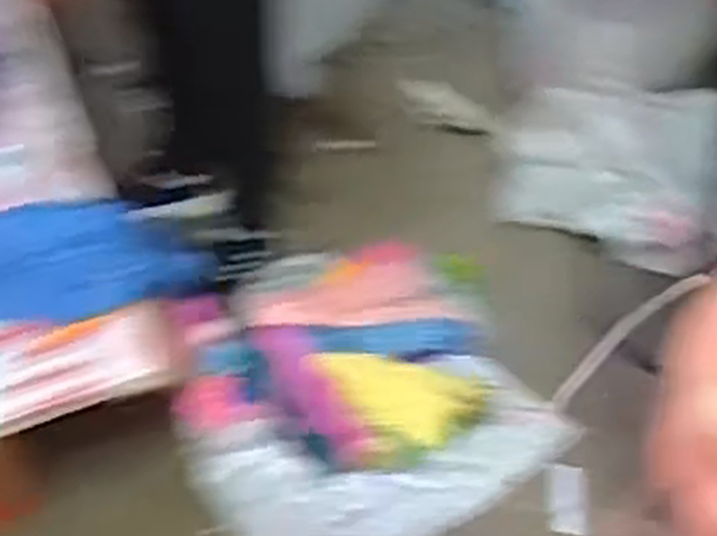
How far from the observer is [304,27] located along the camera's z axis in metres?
1.897

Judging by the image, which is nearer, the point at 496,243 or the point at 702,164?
the point at 702,164

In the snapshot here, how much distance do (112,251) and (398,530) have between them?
64.0 centimetres

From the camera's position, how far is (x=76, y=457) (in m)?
1.575

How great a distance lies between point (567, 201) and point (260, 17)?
2.043ft

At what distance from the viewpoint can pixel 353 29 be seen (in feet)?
6.322

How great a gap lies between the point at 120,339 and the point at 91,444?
62.7cm

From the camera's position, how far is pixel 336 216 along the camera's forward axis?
202.4cm

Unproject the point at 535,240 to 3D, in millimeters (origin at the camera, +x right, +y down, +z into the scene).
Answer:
(322, -49, 1906)

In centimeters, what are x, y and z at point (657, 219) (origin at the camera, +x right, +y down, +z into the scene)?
(50.8, -8.1, 177.6)

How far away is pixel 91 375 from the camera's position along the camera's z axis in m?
1.007

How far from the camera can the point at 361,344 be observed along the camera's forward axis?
164.7 centimetres

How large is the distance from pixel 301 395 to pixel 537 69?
1005 mm

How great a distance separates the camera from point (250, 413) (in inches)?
65.79

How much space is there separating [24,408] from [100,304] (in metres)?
0.147

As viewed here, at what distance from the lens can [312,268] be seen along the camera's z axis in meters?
1.974

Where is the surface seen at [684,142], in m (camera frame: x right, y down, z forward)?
(0.540, -0.207, 1.740)

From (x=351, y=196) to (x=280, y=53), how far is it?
29.7cm

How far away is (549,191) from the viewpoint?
74.51 inches
